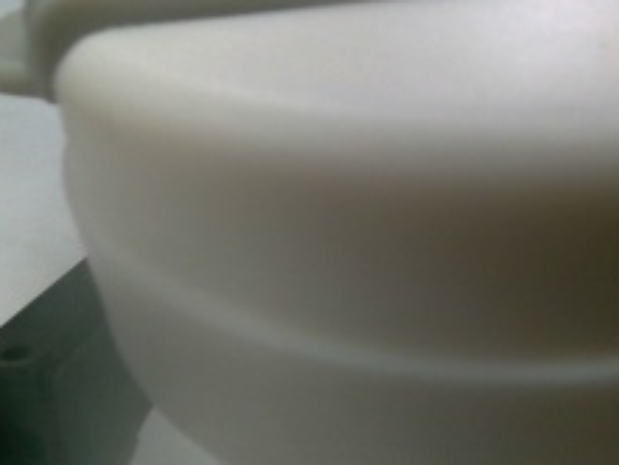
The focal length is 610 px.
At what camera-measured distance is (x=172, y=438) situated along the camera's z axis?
0.157m

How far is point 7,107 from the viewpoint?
1.059 ft

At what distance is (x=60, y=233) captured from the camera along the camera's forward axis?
9.07 inches

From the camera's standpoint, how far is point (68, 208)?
24.4cm
